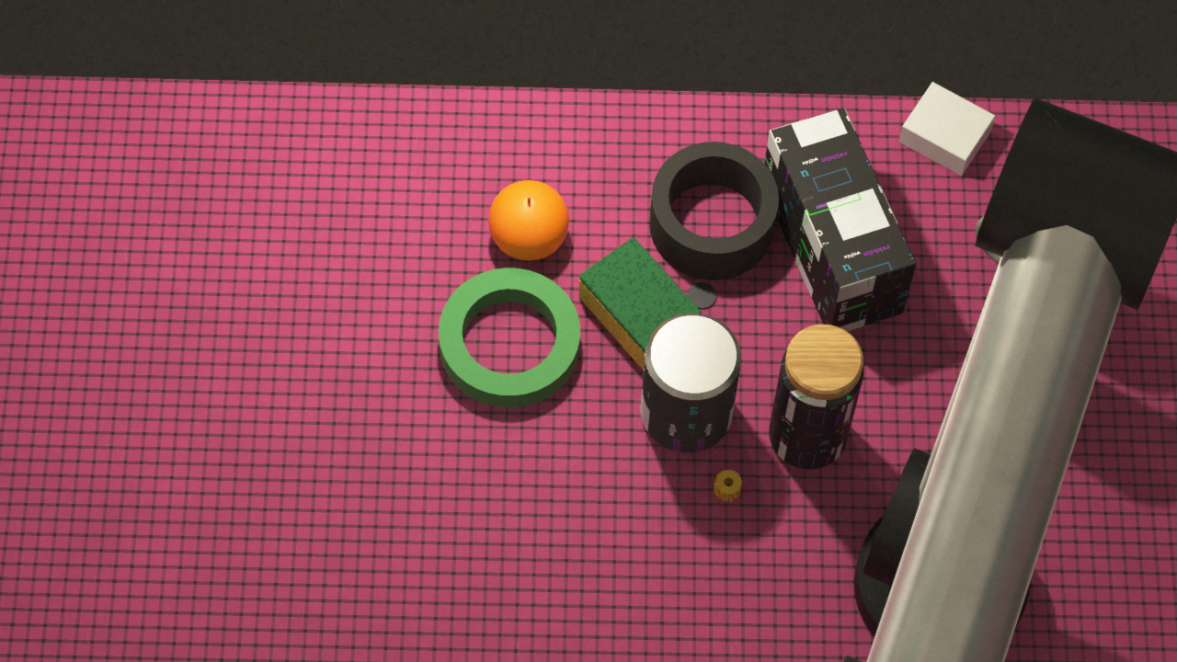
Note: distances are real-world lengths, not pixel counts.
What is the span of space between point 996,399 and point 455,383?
25.78 inches

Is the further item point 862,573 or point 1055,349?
point 862,573

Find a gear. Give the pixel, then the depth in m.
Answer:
[727, 490], 2.231 m

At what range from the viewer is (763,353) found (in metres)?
2.30

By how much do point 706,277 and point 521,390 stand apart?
0.19 m

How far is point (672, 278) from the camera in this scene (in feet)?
7.64

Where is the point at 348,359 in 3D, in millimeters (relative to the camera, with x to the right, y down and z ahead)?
(-194, 23, 2291)

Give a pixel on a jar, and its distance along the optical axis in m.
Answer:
[816,396], 2.133 m

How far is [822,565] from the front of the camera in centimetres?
222.1

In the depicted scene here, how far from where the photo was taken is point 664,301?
89.53 inches

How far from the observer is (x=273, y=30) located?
10.732ft

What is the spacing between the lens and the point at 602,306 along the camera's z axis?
228.0 centimetres

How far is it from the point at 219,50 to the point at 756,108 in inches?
40.85

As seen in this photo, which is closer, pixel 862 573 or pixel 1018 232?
pixel 1018 232

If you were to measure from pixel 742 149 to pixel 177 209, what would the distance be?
1.542 ft

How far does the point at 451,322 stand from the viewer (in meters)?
2.28

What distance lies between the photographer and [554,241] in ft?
7.54

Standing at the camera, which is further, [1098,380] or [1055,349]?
[1098,380]

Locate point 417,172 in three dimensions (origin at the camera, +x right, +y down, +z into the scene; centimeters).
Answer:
(-14.2, -13.2, 236.7)
